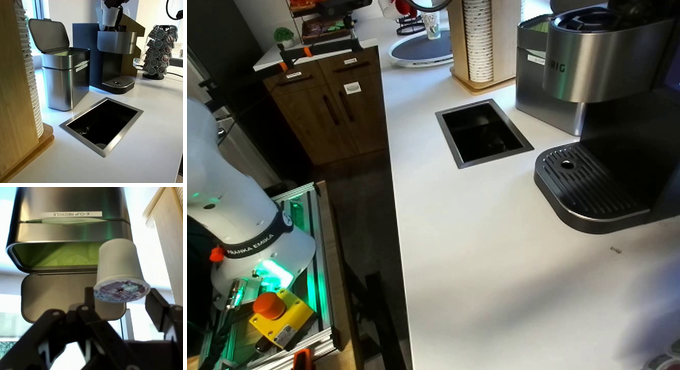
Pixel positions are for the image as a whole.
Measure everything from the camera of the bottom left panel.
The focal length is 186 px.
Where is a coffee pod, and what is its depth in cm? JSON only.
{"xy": [118, 261], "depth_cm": 16.2}
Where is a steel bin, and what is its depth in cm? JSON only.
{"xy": [71, 202], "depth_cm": 36.4}
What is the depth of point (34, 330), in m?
0.101
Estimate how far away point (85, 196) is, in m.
0.372
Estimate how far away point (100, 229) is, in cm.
34.2
